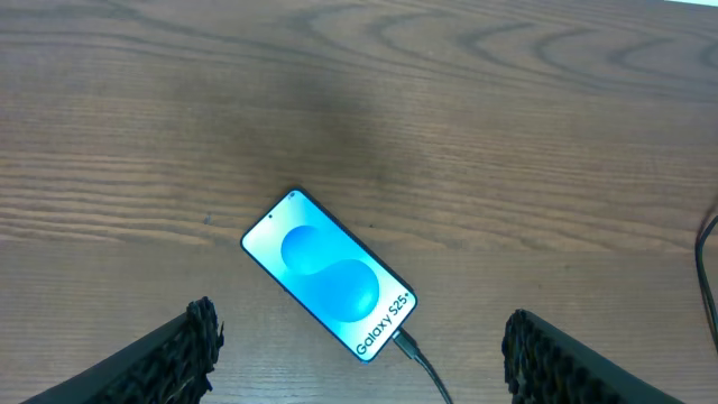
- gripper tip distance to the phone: 0.233 m.
